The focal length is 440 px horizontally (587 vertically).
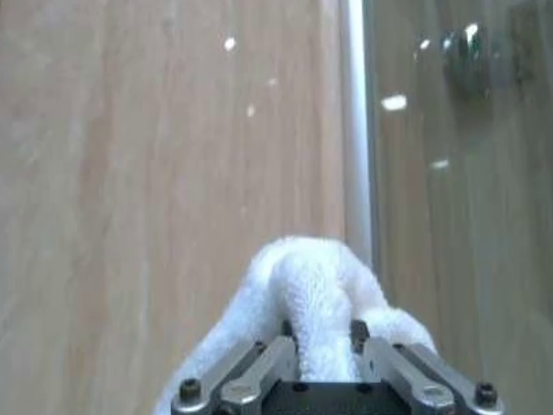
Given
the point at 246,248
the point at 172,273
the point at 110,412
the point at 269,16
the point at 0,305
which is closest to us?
the point at 0,305

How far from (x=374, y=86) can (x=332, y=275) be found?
1.819 feet

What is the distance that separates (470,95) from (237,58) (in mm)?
354

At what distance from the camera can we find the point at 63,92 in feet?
1.103

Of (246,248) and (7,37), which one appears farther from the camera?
(246,248)

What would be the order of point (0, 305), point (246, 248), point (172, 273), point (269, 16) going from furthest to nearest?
point (269, 16) > point (246, 248) > point (172, 273) > point (0, 305)

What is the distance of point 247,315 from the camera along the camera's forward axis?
20.7 cm

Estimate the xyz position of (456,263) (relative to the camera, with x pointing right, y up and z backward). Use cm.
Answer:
(25.0, -5.8, -60.6)

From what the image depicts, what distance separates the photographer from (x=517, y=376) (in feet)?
1.770

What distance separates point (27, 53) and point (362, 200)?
0.477m

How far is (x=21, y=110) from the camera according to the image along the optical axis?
312 millimetres

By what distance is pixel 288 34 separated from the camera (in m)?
0.602

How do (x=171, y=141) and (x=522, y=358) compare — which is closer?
(x=171, y=141)

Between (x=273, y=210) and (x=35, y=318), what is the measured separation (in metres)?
0.278

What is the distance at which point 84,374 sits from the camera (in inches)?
12.98

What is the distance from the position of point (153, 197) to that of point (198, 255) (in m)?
0.064

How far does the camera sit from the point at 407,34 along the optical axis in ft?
2.344

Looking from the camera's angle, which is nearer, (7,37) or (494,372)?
(7,37)

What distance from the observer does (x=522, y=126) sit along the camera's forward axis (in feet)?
1.904

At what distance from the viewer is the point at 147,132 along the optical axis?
394 millimetres

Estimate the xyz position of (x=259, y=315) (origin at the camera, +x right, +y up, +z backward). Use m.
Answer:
(-0.008, -0.037, -0.207)

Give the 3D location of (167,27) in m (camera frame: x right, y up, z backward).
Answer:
(-0.105, 0.130, -0.425)

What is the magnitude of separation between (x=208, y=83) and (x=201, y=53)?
0.079ft
